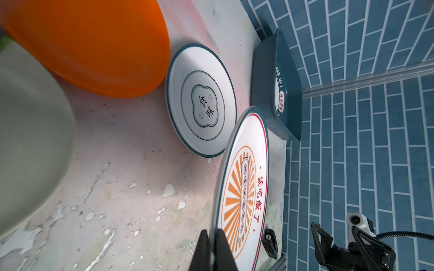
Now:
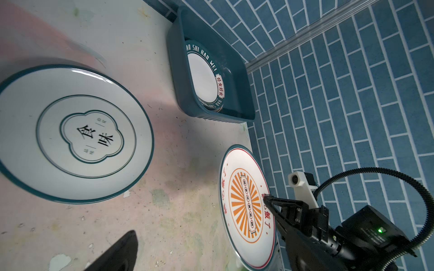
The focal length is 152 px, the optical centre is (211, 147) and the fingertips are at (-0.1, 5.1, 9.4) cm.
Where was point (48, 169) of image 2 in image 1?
[182, 118]
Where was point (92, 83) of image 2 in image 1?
[214, 67]
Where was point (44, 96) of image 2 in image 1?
[191, 66]
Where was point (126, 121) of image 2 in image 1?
[222, 103]
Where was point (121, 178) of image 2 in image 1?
[212, 146]
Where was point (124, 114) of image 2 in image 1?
[222, 98]
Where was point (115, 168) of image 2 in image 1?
[210, 136]
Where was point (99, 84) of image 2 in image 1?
[217, 70]
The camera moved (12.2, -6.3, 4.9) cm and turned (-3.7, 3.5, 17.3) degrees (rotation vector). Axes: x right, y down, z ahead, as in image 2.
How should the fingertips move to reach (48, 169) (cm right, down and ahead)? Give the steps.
Same point in image 1: (182, 118)
Lens distortion: small
With the camera's turn undone = (182, 118) rotated by (3.7, -3.5, -17.3) degrees = (163, 119)
Disparity in x = 163 - 48 = 115 px
Pixels from centre = 163 - 211 = -48 px
Depth = (focal length × move right - pixels from centre × move ahead) / disparity = (152 × 12.2 - (-48) × 4.9) / 115 = (1854.4 - (-235.2)) / 115 = 2089.6 / 115 = 18.2 cm
Right of the camera ≈ -19.5 cm
Down from the camera ≈ 2.3 cm
From the fingertips = (right, down, depth) - fingertips = (-19.5, 2.3, 18.2) - (-0.1, 5.1, 9.4) = (-19.4, -2.8, 8.8) cm
Between the fingers? no
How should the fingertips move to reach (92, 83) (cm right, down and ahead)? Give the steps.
Same point in image 1: (214, 67)
Lens distortion: small
With the camera's turn undone = (214, 67) rotated by (3.7, -3.5, -17.3) degrees = (178, 58)
Disparity in x = 178 - 92 = 86 px
Pixels from centre = 178 - 211 = -33 px
Depth = (focal length × move right - pixels from centre × move ahead) / disparity = (152 × 12.2 - (-33) × 4.9) / 86 = (1854.4 - (-161.7)) / 86 = 2016.1 / 86 = 23.4 cm
Right of the camera ≈ -18.2 cm
Down from the camera ≈ -9.4 cm
From the fingertips = (right, down, depth) - fingertips = (-18.2, -9.4, 23.4) - (-0.1, 5.1, 9.4) = (-18.1, -14.5, 14.0) cm
Between the fingers? no
